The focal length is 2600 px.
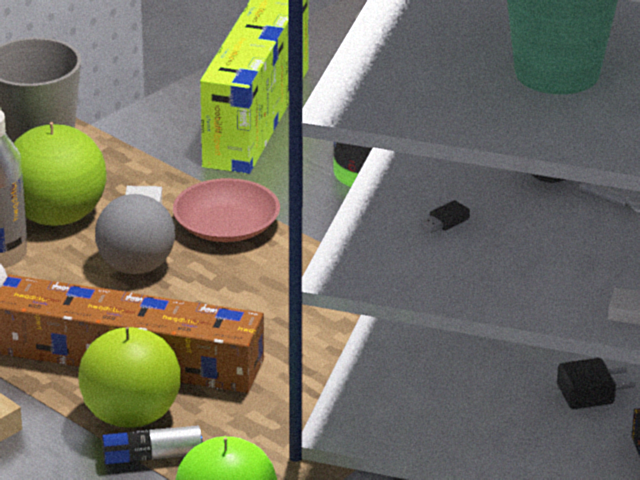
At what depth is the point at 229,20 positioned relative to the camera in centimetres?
396.7

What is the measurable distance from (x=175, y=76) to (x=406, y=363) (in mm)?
1920

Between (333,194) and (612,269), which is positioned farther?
(333,194)

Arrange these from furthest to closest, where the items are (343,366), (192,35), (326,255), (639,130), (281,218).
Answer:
(192,35)
(281,218)
(343,366)
(326,255)
(639,130)

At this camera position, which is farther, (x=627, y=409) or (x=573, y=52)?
(x=627, y=409)

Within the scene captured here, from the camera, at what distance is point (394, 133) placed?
1.707m

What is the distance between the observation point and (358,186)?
1906 millimetres

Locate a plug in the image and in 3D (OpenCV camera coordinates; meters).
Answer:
(589, 383), at (0.197, 0.105, 1.899)

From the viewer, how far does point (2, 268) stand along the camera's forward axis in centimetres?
200.1

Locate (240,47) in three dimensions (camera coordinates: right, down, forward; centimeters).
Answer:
(-6.7, -16.3, 220.4)

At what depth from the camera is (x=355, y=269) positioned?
71.49 inches

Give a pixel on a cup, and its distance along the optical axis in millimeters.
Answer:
(38, 84), 2129 millimeters

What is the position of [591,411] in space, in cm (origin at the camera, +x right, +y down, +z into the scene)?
(19.9, 12.6, 190.5)

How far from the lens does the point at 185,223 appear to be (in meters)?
2.112

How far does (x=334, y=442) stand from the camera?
6.145 ft

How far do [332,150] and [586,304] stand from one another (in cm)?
49.5

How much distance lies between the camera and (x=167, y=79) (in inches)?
150.26

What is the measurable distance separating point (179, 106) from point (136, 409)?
0.485 metres

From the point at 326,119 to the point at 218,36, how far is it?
222.1 centimetres
